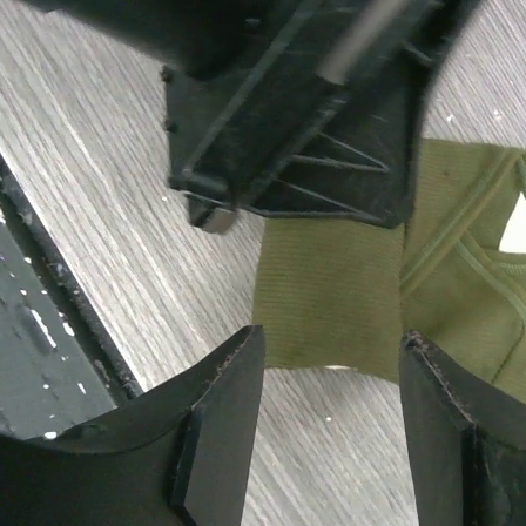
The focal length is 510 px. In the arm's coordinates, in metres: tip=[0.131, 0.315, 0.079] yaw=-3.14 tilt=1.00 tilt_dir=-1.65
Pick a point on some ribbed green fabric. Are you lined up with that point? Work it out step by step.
Ribbed green fabric: at (359, 283)
Going straight down, the gripper lands at: (315, 340)
Offset right in the picture ≈ 0.016 m
Offset up in the picture ≈ 0.021 m
Picture right, in the arm's axes = (cos(yaw), sin(yaw)) = (cos(-3.14), sin(-3.14)) = (-1.000, -0.002)
Picture up, in the arm's axes = (-sin(yaw), cos(yaw)) = (0.002, -1.000)
Move = offset right × picture right + offset up × picture up = 0.016 × (-1.000, -0.002) + 0.021 × (0.002, -1.000) = (-0.016, -0.021) m
New position = tip + move = (0.131, 0.315) + (-0.016, -0.021) = (0.115, 0.294) m
Distance to move = √((-0.016)² + (-0.021)²) = 0.026 m
Lined up (within 0.02 m)? 0.026 ≥ 0.02, so no
